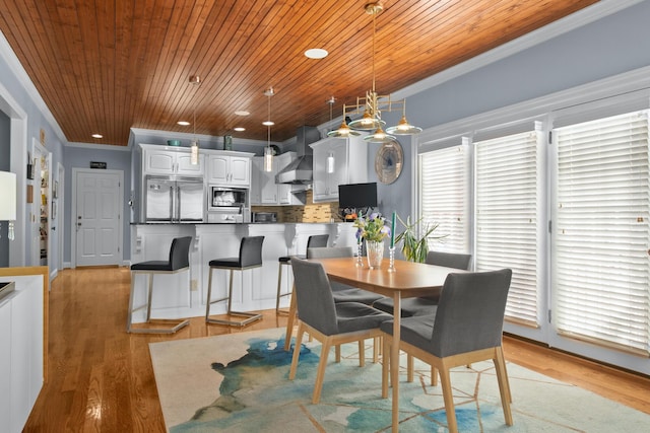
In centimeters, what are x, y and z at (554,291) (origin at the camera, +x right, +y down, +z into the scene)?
(183, 60, 347)

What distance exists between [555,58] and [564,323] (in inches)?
82.7

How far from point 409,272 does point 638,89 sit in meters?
1.96

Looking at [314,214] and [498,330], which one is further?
[314,214]

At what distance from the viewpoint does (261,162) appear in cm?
824

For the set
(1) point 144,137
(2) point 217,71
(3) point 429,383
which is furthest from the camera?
(1) point 144,137

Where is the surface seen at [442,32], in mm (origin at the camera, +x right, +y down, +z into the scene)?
(943, -1478, 3496)

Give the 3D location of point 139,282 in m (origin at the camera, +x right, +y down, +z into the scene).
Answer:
(-1.90, 0.68, 4.46)

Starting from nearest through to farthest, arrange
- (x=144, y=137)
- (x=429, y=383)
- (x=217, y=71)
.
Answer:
1. (x=429, y=383)
2. (x=217, y=71)
3. (x=144, y=137)

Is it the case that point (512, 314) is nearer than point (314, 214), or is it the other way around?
point (512, 314)

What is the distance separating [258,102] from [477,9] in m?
3.22

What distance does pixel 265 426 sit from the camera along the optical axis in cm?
222

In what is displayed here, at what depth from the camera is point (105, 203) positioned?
30.1 ft

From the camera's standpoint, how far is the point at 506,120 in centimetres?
386

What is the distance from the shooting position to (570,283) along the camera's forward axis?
336cm

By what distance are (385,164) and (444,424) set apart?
3.70m

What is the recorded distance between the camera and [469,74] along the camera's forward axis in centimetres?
425

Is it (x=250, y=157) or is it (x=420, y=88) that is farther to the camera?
(x=250, y=157)

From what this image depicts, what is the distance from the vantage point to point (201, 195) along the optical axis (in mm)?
7582

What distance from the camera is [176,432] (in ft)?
7.08

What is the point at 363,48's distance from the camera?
12.5 ft

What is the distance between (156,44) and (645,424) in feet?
14.0

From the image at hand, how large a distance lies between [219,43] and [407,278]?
2.57 metres
